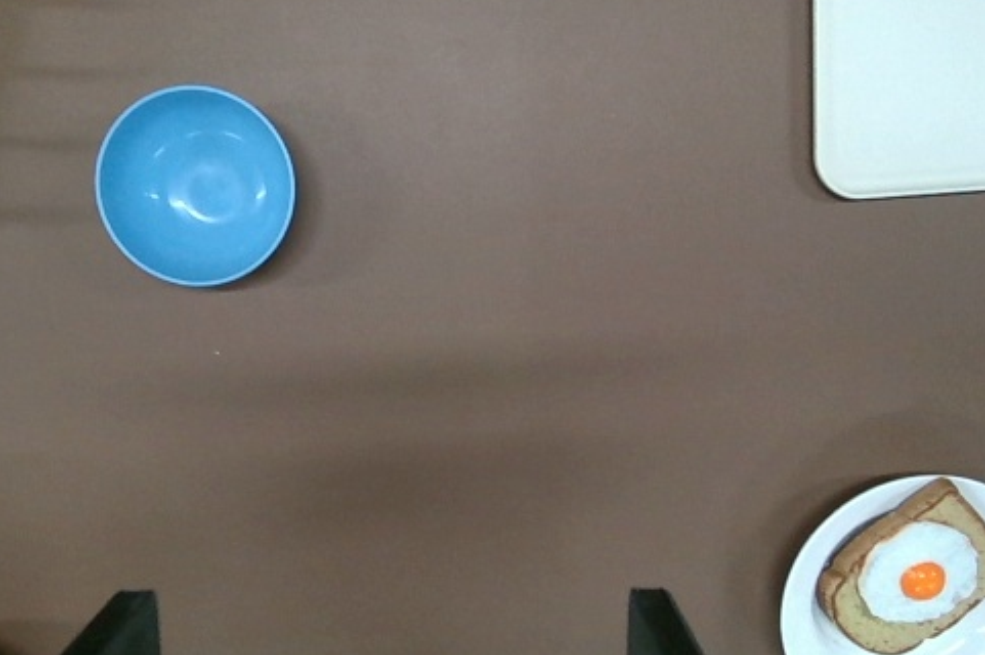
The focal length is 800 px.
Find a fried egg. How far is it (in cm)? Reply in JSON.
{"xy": [920, 572], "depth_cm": 59.8}
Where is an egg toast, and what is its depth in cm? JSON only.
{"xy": [938, 502], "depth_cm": 58.8}
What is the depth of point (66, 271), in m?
0.59
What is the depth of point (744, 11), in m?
0.58
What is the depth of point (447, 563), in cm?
63.3
